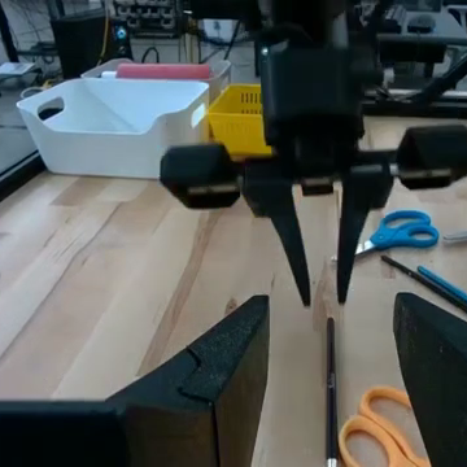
If you read the photo like a line of English text, does the blue scissors located at (414,234) come after or before the middle?
after
If the orange scissors located at (367,422) gets towed away from the middle of the image, which side goes first, right or left?
right
To move the blue scissors located at (414,234) farther from the frame's centre, would a right or left pan of the camera help?
left
Discarding the one that sits lower in the picture, which of the orange scissors located at (367,422) or the blue scissors located at (414,234) is kept?
the blue scissors
If this photo were rotated 180 degrees, which side would the orange scissors located at (367,422) be on, right or left?
left
